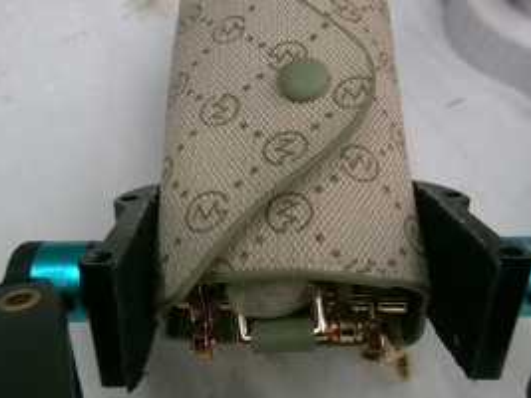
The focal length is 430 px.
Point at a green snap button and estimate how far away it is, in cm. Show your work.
Position in the image: (303, 78)
Opposite edges: (281, 90), (328, 67)
Size in the image = sqrt((328 - 281)**2 + (90 - 67)**2) = 52 px
Actual size ~ 1.1 cm
Distance from the camera = focal length * actual size / size in the image = 430 * 1.1 / 52 = 9.1 cm
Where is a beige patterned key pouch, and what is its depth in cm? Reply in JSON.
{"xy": [283, 150], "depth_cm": 8.6}
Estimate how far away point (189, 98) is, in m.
0.097
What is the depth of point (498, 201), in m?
0.131
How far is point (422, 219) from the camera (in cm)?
9.3
